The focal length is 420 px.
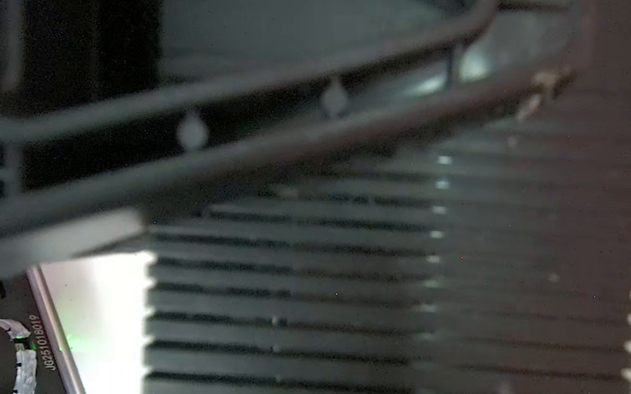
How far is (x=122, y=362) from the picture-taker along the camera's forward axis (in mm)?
288

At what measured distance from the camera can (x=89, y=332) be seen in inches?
12.21

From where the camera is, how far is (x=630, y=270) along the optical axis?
0.151 feet

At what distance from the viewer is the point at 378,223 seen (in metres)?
0.05

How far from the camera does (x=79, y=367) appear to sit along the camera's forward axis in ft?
1.01

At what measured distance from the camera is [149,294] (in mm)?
53
